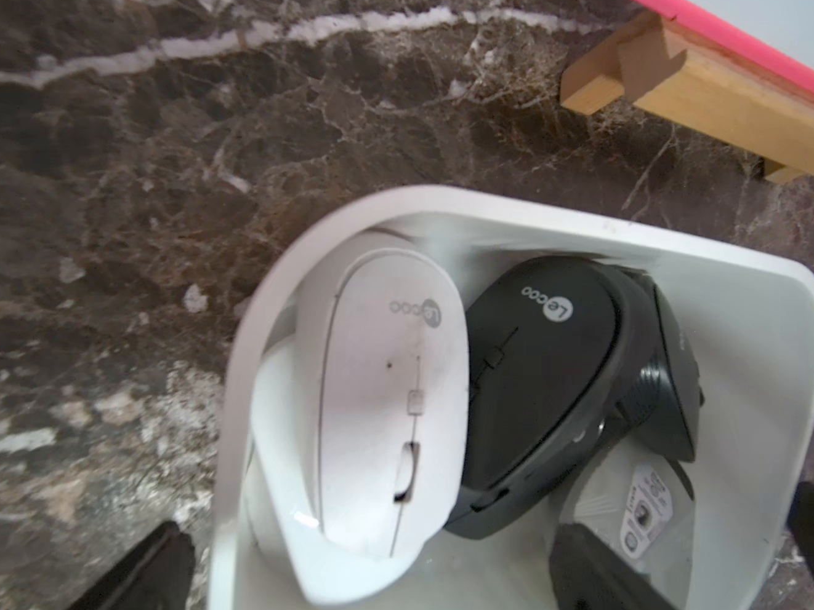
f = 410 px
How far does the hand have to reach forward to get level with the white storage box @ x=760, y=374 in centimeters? 9.1 centimetres
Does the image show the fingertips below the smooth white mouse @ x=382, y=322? yes
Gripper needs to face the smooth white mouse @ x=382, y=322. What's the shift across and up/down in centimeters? 0.3 centimetres right / 3.2 centimetres up
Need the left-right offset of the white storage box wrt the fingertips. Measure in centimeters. 17.5 centimetres right
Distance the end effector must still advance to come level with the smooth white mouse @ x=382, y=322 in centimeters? 4.1 centimetres
